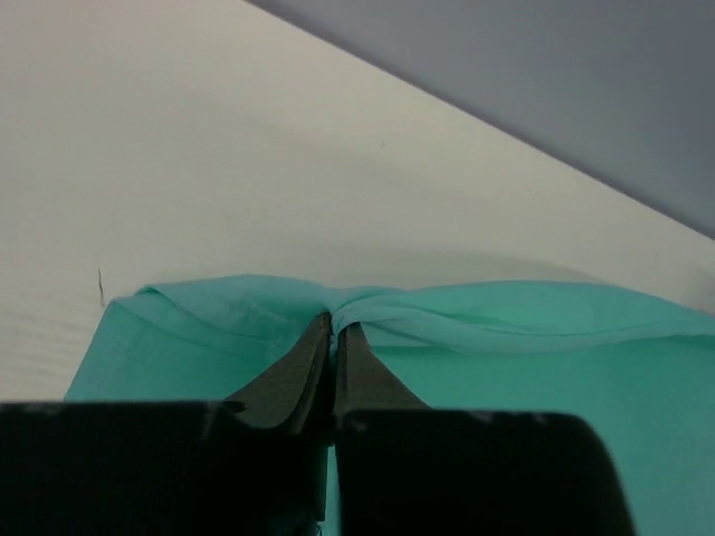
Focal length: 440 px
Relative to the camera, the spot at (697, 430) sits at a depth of 12.5 in.
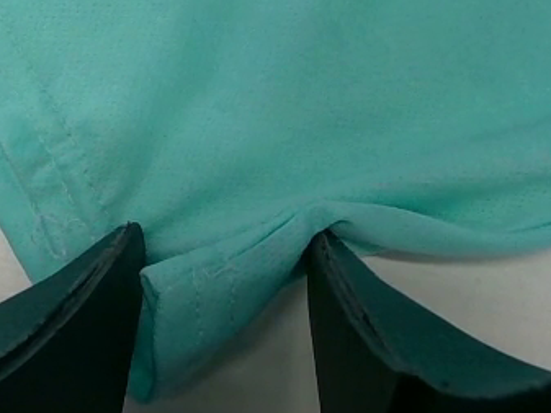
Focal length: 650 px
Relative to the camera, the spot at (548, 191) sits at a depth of 6.0 in.
